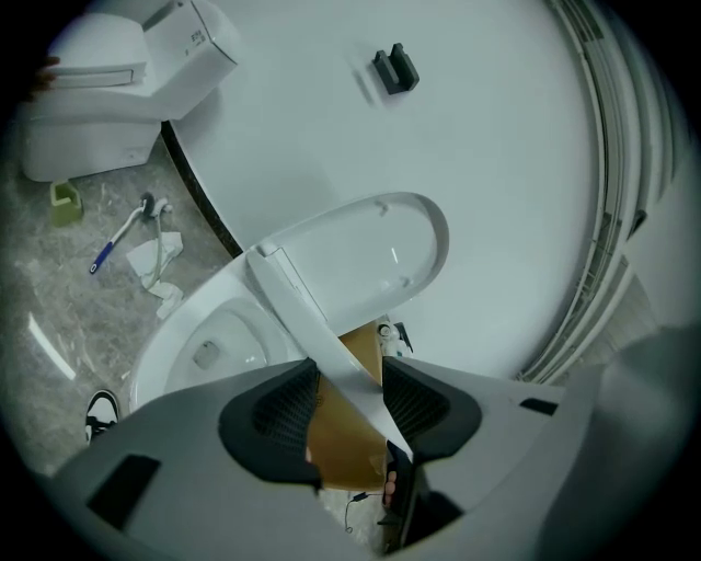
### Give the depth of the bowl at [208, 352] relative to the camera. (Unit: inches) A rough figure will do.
17

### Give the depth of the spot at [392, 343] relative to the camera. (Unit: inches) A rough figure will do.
24

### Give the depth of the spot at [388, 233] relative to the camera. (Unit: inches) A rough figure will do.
19

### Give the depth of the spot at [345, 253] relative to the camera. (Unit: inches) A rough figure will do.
19

